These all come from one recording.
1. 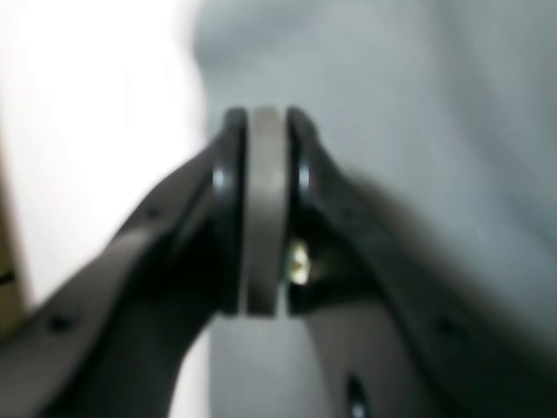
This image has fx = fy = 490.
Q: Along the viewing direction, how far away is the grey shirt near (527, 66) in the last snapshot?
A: approximately 128 millimetres
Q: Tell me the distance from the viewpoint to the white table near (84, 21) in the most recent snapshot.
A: approximately 233 millimetres
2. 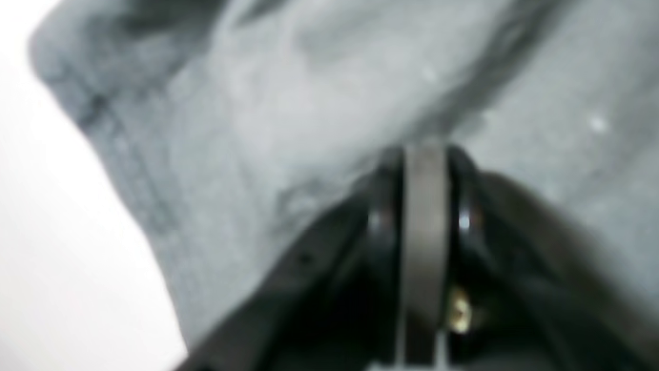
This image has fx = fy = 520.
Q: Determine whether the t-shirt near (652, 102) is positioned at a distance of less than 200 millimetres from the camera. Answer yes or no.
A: yes
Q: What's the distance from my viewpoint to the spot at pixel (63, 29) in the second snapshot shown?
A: approximately 184 millimetres
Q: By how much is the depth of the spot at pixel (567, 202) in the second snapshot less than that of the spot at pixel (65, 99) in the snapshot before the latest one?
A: 153 millimetres
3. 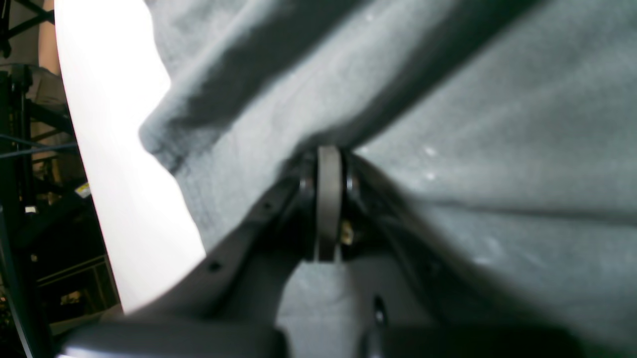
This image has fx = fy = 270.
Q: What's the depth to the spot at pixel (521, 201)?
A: approximately 89 millimetres
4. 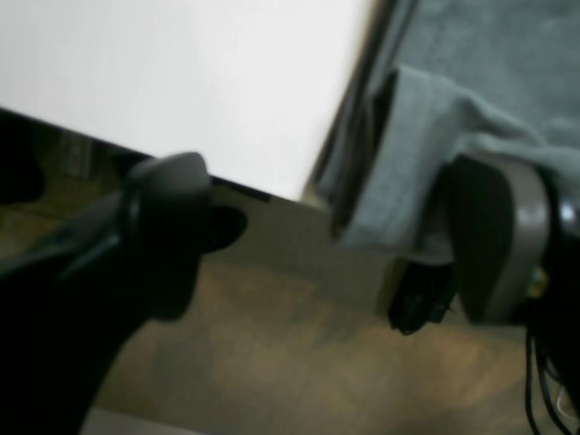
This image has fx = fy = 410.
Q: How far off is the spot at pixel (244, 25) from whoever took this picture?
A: approximately 120 millimetres
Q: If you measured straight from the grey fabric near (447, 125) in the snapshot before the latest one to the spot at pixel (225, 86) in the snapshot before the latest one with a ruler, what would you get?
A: approximately 107 millimetres
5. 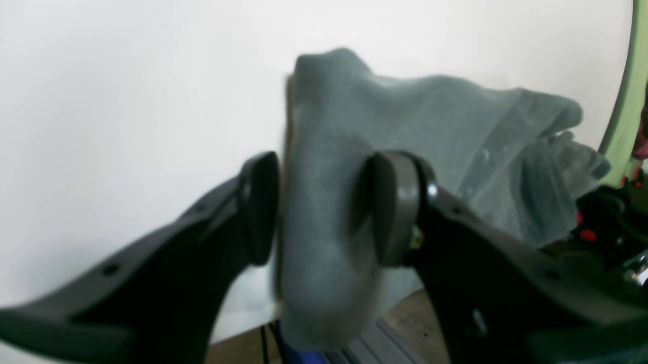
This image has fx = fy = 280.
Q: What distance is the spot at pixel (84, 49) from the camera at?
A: approximately 85 millimetres
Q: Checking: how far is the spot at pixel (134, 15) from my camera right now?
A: approximately 89 millimetres
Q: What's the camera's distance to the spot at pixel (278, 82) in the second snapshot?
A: approximately 149 millimetres
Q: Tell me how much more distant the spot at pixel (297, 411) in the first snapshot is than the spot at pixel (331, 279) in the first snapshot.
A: approximately 116 millimetres
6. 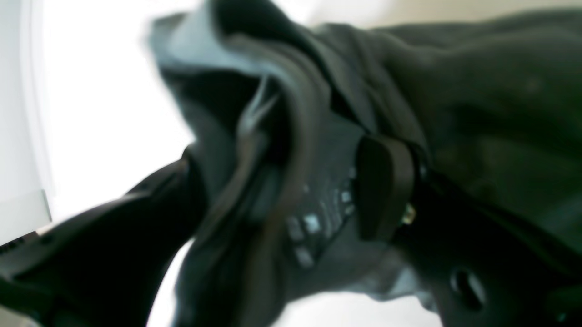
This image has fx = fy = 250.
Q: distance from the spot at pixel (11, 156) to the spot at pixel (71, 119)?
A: approximately 257 millimetres
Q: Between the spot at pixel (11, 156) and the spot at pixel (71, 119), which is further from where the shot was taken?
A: the spot at pixel (11, 156)
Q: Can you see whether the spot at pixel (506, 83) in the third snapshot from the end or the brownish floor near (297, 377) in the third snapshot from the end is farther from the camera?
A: the brownish floor near (297, 377) in the third snapshot from the end
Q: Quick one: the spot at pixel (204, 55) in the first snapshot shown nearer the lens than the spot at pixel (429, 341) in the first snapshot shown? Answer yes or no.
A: no
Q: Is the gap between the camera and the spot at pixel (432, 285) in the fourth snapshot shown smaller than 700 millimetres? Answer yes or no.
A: no
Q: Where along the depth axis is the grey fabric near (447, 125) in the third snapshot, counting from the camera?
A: approximately 98 millimetres
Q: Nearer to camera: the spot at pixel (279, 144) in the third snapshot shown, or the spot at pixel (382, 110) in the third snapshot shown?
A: the spot at pixel (382, 110) in the third snapshot shown
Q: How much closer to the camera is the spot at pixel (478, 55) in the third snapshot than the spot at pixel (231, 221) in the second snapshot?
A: 75 millimetres
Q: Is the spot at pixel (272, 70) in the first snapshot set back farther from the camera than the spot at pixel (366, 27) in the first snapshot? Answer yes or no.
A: yes
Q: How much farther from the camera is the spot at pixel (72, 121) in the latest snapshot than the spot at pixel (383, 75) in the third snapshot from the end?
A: 189 millimetres
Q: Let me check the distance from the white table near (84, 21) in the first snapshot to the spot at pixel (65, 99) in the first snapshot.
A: approximately 45 millimetres
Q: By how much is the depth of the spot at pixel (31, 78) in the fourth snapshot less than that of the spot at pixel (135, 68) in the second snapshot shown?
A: 46 millimetres
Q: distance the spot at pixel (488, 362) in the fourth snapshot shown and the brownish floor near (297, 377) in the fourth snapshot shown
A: approximately 513 millimetres
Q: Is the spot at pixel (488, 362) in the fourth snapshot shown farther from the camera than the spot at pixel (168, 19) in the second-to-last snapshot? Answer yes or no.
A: yes
